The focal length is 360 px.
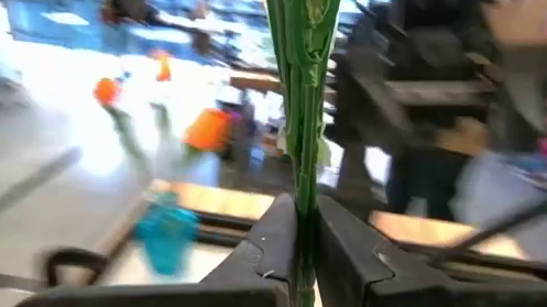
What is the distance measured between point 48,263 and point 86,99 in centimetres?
374.7

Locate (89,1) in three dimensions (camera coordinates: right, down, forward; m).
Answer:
(-1.999, -1.652, 3.824)

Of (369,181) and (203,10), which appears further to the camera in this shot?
(203,10)

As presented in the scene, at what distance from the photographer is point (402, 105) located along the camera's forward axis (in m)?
0.213

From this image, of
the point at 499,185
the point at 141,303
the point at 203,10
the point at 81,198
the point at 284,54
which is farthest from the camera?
the point at 203,10

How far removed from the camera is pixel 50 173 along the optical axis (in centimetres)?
238.5

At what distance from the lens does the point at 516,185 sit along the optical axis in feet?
9.408

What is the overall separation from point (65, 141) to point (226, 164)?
1396 millimetres

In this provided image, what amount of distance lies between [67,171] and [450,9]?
8.898ft

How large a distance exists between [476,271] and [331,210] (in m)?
0.647

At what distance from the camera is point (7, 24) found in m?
3.823

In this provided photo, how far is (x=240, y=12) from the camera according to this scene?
3.883 metres

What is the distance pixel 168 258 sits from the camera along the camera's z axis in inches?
21.06

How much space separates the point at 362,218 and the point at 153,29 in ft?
12.804

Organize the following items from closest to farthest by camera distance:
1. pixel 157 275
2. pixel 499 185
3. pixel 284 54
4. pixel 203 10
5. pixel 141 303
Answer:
pixel 141 303
pixel 284 54
pixel 157 275
pixel 499 185
pixel 203 10

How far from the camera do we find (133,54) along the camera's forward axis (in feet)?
13.175

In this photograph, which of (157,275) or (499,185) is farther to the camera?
(499,185)

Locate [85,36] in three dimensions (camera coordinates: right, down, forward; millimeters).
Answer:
(-2126, -1318, 3979)

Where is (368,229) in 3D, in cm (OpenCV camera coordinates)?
(2.1, 1.7, 8.0)

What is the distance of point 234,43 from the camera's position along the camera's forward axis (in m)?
3.921

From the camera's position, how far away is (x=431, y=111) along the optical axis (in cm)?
21.0

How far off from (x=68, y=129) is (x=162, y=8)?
1644mm

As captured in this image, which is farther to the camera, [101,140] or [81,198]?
[101,140]
